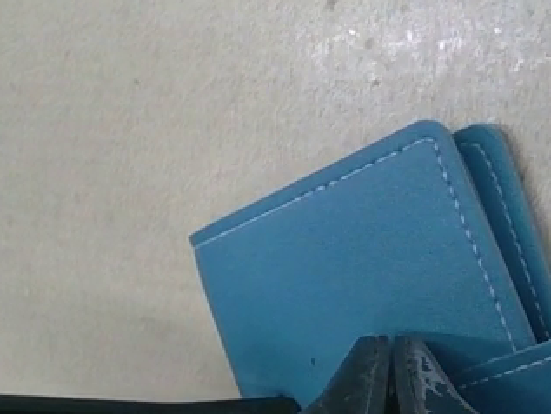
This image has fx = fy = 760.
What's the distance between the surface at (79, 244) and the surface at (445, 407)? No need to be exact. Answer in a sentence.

I'd say 147 millimetres.

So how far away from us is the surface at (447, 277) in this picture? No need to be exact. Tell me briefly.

Somewhere near 147 millimetres.

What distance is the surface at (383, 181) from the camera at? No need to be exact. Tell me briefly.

151 millimetres or so.

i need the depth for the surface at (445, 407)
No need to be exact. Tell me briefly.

Somewhere near 99 millimetres.

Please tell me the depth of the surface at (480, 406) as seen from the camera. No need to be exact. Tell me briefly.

143 millimetres, roughly.

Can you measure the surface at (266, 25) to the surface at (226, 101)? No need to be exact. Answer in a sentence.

It's about 21 millimetres.

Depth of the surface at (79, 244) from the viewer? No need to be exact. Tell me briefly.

Depth: 224 millimetres.

